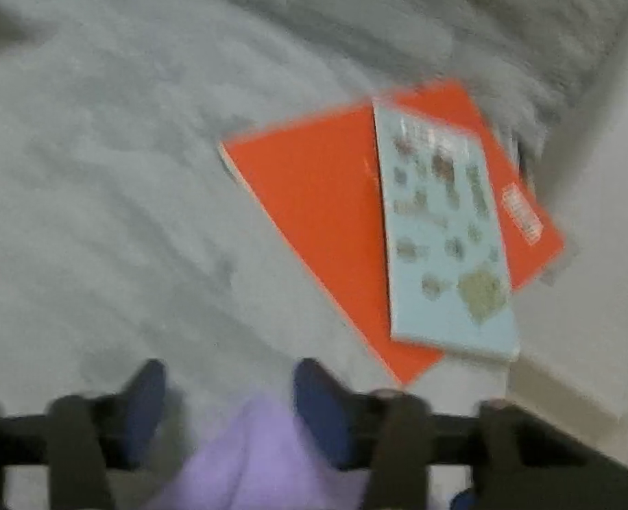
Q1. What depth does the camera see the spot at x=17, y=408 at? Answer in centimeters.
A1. About 14.5 cm from the camera.

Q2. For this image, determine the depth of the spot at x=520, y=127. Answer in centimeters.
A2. The spot at x=520, y=127 sits about 41.8 cm away.

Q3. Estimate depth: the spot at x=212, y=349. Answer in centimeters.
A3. Estimated at 19.4 cm.

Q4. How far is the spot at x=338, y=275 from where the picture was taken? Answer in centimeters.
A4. Close to 25.1 cm.

